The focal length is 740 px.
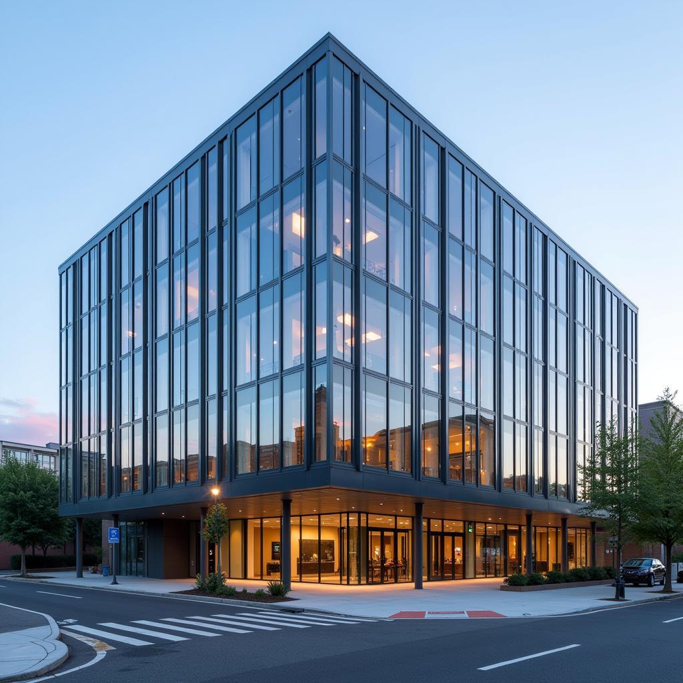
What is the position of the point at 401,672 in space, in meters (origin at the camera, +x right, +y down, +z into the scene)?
(1.09, 5.96, 13.37)

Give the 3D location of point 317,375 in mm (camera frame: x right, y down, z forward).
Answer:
(-989, 1435, 31000)

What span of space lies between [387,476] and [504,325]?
639 inches

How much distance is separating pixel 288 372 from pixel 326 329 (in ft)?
10.0

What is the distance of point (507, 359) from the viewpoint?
149 ft

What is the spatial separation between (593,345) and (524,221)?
14.2 meters

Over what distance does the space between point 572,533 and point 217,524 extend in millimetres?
38631

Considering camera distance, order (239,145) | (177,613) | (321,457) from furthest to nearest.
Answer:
(239,145)
(321,457)
(177,613)

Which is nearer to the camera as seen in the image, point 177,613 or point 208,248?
point 177,613

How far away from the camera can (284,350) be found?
33031 millimetres

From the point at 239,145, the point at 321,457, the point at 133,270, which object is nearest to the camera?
the point at 321,457

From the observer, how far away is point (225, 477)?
36375 mm

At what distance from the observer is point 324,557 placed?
41094 mm

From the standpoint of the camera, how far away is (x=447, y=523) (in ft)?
158

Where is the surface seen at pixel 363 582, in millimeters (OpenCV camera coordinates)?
(1157, 12874, 39625)

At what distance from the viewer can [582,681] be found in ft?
40.8

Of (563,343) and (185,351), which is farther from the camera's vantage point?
(563,343)

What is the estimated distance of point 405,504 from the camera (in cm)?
3809

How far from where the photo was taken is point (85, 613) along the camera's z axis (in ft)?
84.8

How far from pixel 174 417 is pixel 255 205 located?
1323cm

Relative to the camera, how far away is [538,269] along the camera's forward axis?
50406 mm

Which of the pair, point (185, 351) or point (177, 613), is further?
point (185, 351)

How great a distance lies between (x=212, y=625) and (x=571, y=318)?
4021 centimetres
